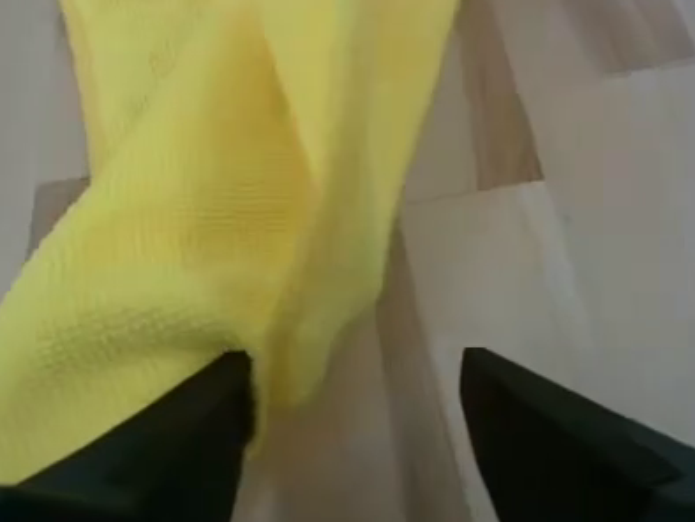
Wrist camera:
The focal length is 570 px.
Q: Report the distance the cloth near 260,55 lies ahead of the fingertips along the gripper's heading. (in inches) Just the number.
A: 2.1
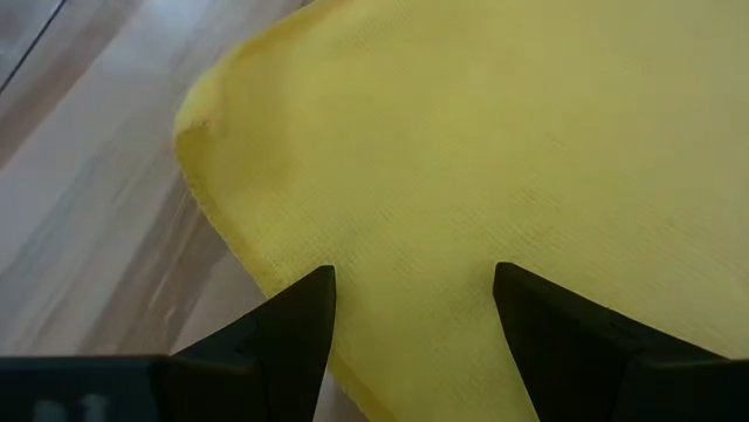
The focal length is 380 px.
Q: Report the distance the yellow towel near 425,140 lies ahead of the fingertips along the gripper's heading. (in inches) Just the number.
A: 1.7
